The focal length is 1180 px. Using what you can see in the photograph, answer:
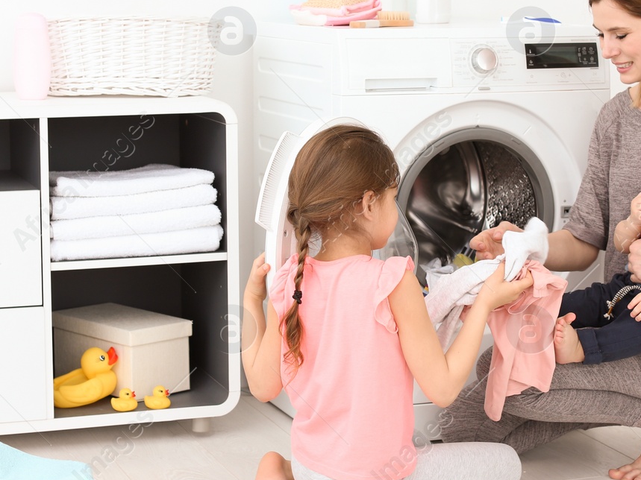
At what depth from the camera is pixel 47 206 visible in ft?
7.77

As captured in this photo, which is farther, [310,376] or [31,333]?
[31,333]

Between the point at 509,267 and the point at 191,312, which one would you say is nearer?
the point at 509,267

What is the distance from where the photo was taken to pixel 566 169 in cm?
250

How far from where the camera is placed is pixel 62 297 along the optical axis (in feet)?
9.20

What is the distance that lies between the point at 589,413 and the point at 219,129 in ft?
3.15

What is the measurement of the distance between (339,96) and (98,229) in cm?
56

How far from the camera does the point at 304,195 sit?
6.12ft

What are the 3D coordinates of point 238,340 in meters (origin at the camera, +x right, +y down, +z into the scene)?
(-0.17, 0.21, 2.50)

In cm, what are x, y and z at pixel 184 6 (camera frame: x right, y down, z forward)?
(-32, -55, 278)

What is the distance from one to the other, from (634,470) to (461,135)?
0.75 m

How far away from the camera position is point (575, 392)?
7.21 feet

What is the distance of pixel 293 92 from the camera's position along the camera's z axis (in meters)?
2.57

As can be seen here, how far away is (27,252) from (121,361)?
0.33 meters

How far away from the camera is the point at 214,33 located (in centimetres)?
280

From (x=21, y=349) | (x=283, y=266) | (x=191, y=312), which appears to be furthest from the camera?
(x=191, y=312)

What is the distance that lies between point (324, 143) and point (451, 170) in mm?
875

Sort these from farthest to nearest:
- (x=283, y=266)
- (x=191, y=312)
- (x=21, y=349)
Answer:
(x=191, y=312) → (x=21, y=349) → (x=283, y=266)

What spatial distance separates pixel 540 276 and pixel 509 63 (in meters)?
0.57

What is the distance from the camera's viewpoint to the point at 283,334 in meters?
1.95

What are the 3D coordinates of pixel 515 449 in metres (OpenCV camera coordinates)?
(0.39, 0.42, 2.37)

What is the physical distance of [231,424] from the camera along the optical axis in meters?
2.66
